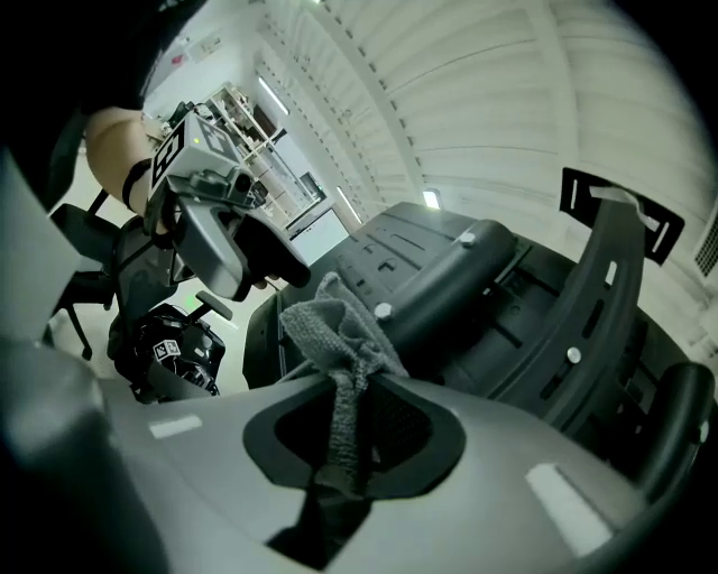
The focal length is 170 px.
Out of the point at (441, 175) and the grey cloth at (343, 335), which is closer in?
the grey cloth at (343, 335)
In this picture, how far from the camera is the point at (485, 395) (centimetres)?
roughly 9.2 cm
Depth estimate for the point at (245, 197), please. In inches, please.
roughly 5.9 in
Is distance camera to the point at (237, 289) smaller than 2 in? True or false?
false
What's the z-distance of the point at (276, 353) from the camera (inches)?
roughly 14.0 in
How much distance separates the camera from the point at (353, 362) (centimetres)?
roughly 10.0 cm
